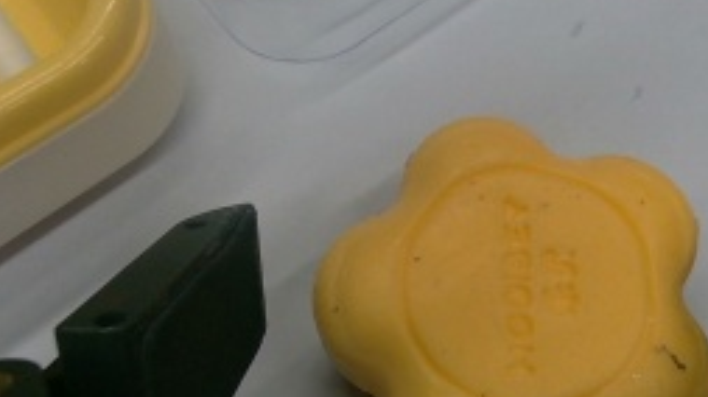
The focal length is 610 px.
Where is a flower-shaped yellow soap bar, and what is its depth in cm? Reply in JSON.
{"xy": [505, 322], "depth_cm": 8.8}
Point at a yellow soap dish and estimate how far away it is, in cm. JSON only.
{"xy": [15, 88], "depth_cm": 9.9}
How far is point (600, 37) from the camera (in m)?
0.15
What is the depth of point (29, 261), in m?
0.12
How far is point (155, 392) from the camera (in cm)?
6.3
